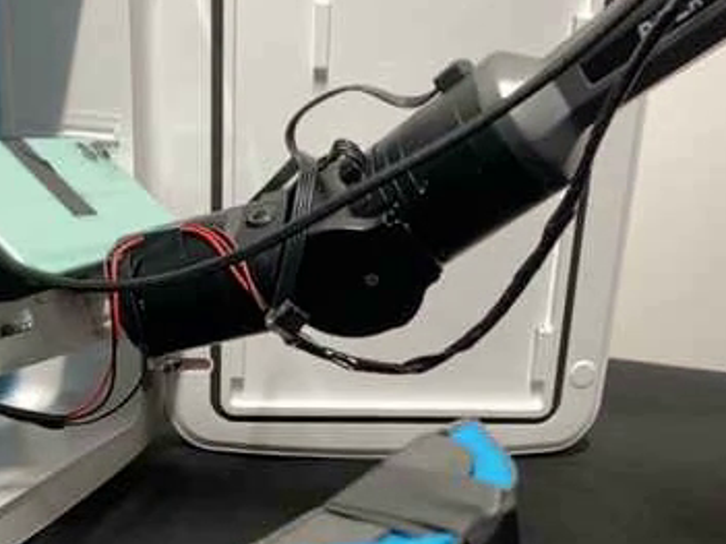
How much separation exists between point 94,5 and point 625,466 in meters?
0.39

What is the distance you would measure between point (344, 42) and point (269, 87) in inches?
1.80

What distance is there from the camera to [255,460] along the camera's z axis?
537mm

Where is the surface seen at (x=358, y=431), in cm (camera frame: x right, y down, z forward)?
(-0.2, 9.5, 54.5)

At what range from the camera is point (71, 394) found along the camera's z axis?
1.737 ft

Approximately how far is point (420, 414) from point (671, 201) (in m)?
0.28

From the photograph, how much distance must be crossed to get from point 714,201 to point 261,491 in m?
0.41

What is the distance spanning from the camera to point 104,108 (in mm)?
491

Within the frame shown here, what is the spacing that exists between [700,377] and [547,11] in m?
0.34

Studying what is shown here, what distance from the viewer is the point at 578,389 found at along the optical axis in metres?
0.56

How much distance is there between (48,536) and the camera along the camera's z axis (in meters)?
0.44

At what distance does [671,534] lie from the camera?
0.47 metres

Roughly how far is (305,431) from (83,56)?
0.24 meters

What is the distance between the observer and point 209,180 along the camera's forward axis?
50.6 cm

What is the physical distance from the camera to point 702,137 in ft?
2.26

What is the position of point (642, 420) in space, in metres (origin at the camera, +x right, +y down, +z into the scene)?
(0.188, 0.101, 0.624)

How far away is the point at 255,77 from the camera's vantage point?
501 millimetres

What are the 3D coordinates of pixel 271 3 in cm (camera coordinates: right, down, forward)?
(-4.7, -13.8, 49.4)
